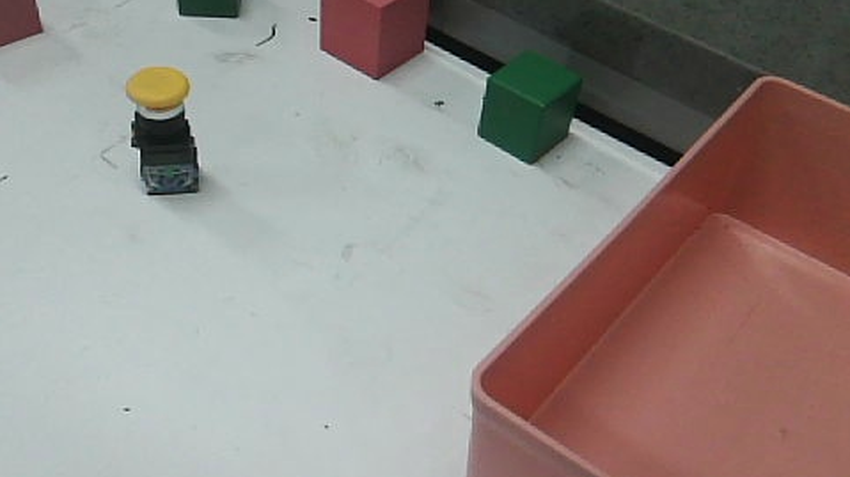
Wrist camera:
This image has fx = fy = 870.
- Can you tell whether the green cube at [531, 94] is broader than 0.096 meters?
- No.
